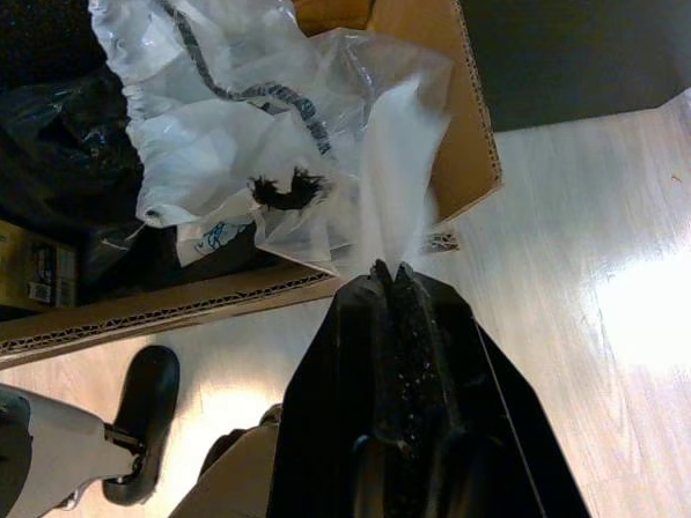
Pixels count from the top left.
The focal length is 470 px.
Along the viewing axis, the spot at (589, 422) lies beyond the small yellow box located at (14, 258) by two hundred sixty-two millimetres.
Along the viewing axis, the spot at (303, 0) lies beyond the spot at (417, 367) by two hundred seventy-four millimetres.
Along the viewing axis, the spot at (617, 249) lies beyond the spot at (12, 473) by three hundred forty-two millimetres.
